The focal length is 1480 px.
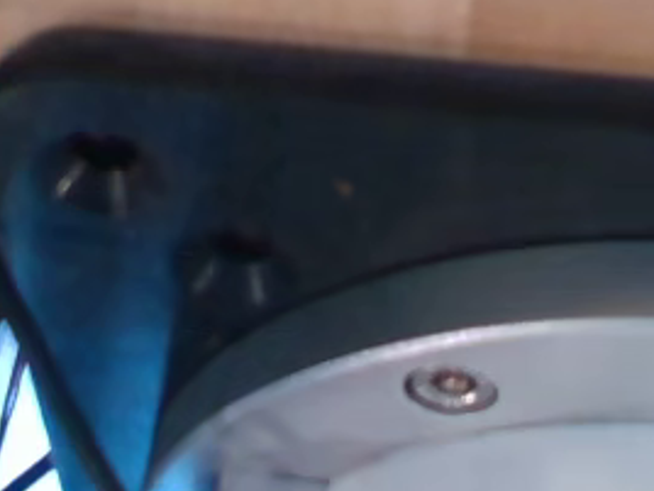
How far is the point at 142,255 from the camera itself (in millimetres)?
140

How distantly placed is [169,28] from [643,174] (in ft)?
0.132

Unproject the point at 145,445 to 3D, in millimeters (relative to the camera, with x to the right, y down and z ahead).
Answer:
(-20, 22, 160)

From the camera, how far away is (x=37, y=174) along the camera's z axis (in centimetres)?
13.2

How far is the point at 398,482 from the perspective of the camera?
140 millimetres

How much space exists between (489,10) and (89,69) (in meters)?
0.033

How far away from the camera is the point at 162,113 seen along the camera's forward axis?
0.122m

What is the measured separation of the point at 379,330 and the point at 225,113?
0.026 m

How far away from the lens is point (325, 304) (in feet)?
0.450

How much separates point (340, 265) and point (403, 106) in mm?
24

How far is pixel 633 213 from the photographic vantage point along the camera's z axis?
0.411 feet

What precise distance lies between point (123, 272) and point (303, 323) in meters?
0.019

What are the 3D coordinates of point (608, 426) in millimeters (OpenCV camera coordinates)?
(25, 16, 135)

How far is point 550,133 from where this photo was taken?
11.8 cm

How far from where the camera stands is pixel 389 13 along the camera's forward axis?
4.61 inches

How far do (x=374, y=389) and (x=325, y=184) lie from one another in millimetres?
24

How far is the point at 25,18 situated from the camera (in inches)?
4.87

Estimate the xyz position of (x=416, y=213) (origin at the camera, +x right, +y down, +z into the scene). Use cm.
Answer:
(0.8, -0.3, 12.9)
